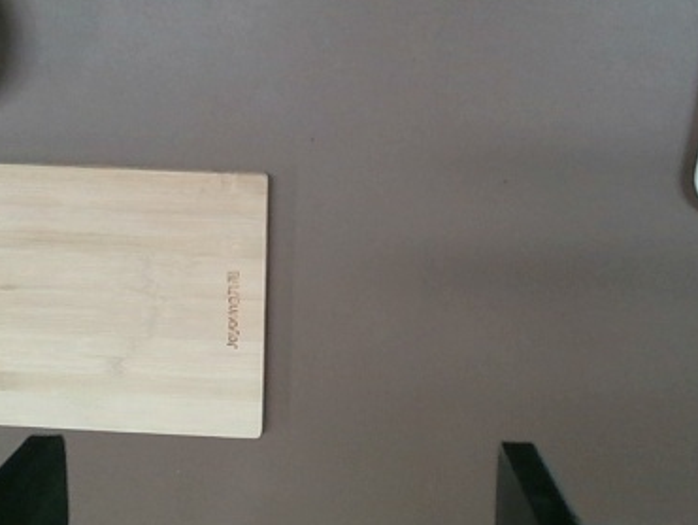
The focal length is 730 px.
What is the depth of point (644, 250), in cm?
63.3
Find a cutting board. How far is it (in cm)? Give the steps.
Position in the image: (97, 293)
Edges: (66, 430), (76, 166)
Size in pixels = sqrt((76 - 66)**2 + (430 - 166)**2) = 264 px
True size ~ 24.2 cm
Depth = focal length * true size / size in pixels = 730 * 24.2 / 264 = 66.9 cm
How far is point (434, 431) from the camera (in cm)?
66.6
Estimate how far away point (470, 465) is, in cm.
67.2
